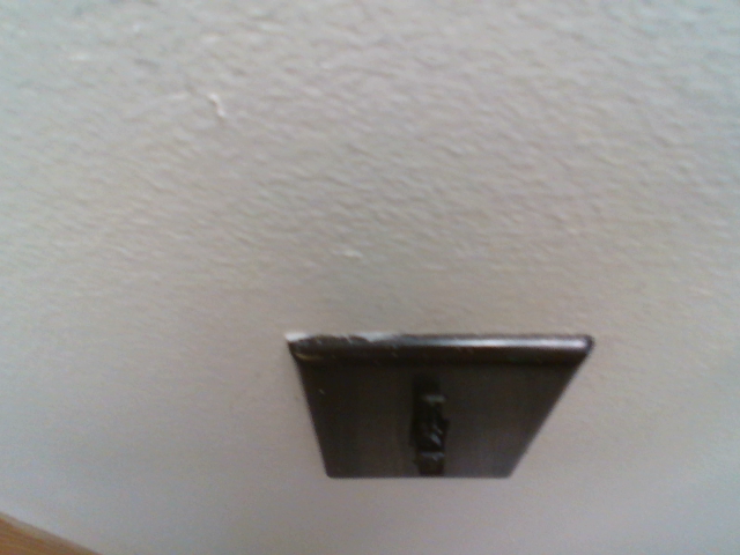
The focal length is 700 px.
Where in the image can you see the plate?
[444, 404]

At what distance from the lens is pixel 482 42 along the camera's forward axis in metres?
0.093

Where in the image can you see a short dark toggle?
(433, 430)

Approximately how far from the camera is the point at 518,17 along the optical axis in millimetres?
91
